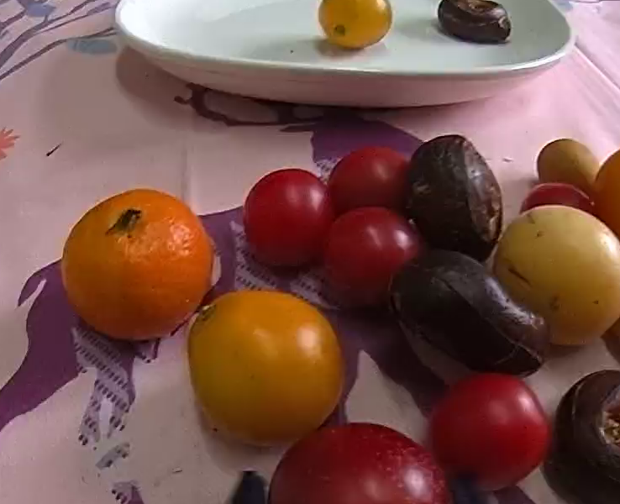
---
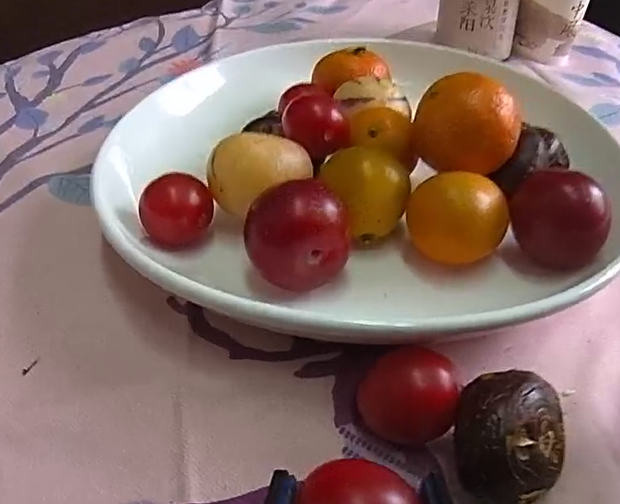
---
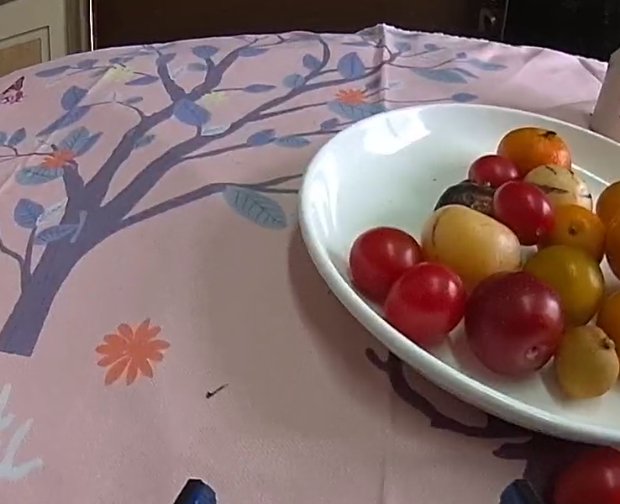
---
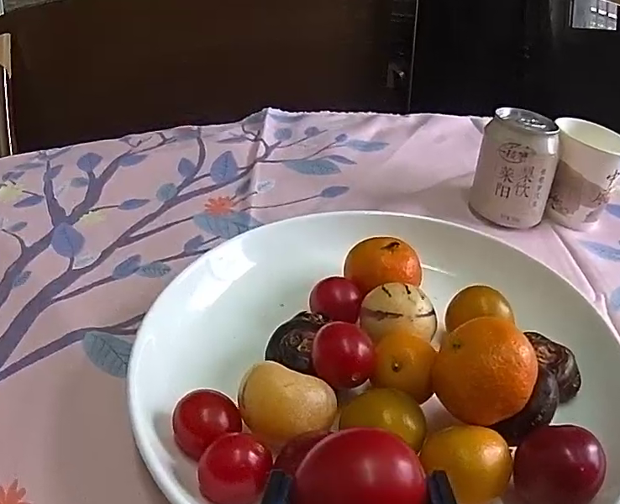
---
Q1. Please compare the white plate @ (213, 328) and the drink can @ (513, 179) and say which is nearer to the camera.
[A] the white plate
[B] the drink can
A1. A

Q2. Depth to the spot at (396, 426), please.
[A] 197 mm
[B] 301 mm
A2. A

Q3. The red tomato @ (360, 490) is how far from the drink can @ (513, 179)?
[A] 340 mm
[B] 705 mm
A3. A

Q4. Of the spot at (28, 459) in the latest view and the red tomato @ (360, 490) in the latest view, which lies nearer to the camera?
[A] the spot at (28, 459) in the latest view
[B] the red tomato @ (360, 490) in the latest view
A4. B

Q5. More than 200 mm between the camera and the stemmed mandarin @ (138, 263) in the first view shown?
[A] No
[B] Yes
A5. A

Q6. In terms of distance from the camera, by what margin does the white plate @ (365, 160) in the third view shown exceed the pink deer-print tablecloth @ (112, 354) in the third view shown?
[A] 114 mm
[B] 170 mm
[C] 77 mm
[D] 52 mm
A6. C

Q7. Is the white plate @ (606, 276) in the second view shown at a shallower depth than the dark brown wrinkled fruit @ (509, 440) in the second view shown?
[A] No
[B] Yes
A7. A

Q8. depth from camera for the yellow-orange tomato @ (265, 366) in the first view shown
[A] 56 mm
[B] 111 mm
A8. B

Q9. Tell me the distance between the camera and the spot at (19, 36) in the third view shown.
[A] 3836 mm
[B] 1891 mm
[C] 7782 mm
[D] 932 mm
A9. D

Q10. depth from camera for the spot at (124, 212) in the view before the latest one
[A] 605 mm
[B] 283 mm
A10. B

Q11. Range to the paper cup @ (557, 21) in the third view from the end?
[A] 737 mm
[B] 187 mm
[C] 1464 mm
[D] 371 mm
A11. D

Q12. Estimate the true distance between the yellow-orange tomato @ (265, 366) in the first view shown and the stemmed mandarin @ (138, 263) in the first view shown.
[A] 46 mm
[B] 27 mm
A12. A

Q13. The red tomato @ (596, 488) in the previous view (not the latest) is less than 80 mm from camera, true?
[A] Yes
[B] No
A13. B

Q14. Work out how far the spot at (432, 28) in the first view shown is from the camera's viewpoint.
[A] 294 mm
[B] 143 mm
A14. A

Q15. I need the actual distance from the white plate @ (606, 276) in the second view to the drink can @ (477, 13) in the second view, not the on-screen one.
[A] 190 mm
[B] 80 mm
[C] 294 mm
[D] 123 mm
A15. C

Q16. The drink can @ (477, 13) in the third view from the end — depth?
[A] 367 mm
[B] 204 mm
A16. A

